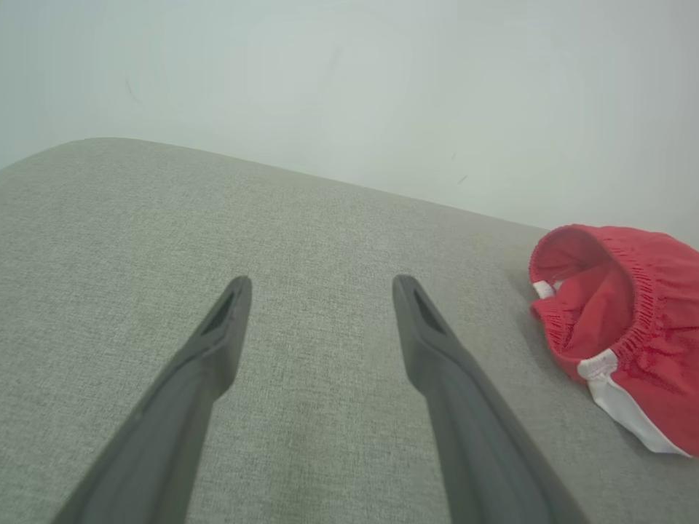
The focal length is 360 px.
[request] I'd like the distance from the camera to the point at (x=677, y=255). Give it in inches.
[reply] 9.9 in.
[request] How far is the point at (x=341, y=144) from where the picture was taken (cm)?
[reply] 60.2 cm.
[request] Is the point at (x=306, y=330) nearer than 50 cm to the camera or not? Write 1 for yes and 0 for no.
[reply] 1
